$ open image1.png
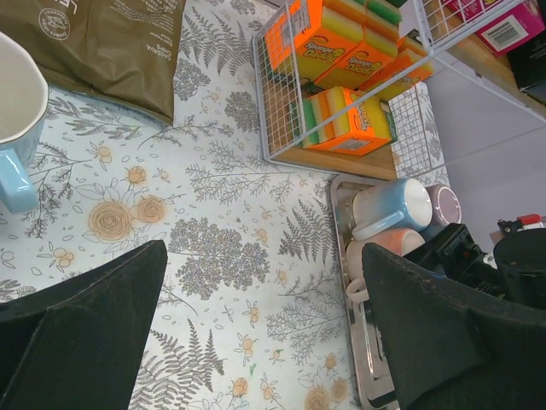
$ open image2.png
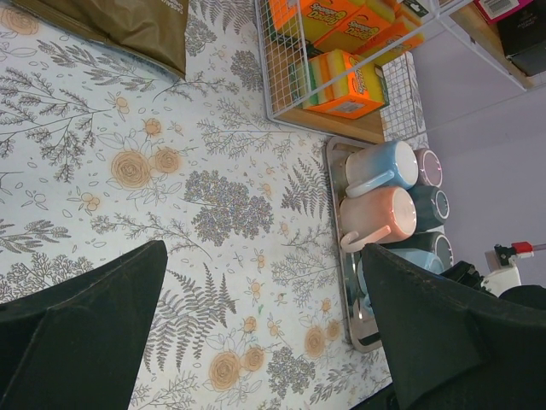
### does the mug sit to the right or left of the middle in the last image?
right

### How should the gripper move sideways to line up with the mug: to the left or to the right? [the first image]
left

